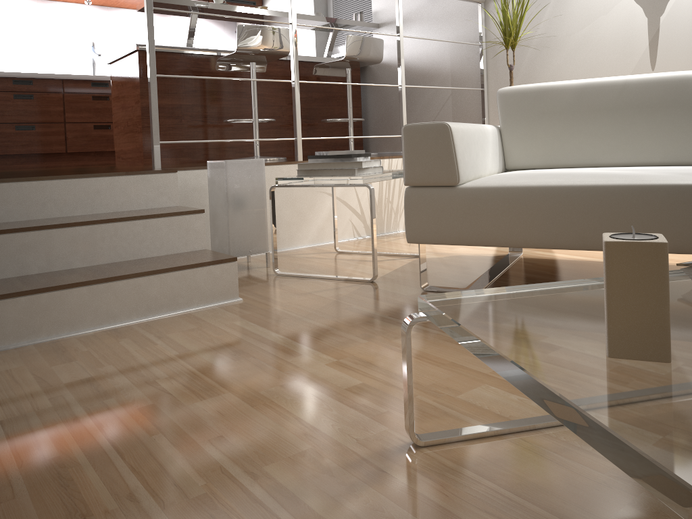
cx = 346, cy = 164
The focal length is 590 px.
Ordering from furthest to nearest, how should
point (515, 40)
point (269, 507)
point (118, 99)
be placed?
point (118, 99), point (515, 40), point (269, 507)

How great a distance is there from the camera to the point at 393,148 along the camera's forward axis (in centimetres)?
479

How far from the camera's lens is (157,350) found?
1545mm

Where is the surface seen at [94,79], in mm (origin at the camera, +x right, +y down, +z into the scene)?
(-2229, -758, 5255)

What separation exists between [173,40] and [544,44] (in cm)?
416

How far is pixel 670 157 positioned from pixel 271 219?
1.51 meters

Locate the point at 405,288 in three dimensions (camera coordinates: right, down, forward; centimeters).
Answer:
(21, 44, 210)

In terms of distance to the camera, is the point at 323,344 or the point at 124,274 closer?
the point at 323,344

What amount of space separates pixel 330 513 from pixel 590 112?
1836 millimetres

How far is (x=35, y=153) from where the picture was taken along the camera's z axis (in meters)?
4.99

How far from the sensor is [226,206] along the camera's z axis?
2.49 m

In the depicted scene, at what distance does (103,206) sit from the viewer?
224cm

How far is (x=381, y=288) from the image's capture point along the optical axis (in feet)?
6.97

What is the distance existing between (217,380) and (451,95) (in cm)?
328

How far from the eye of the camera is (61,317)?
5.55 feet

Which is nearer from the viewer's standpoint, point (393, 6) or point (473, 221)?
point (473, 221)

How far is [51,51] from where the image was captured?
5647mm

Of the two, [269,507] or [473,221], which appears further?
[473,221]

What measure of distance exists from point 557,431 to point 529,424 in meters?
0.05

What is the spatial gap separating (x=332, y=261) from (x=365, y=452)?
1.70 metres

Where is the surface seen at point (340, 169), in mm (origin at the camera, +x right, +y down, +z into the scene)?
(-20, 18, 2336)

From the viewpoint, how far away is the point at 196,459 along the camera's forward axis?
3.22ft

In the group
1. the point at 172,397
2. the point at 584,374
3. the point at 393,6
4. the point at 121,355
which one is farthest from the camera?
the point at 393,6
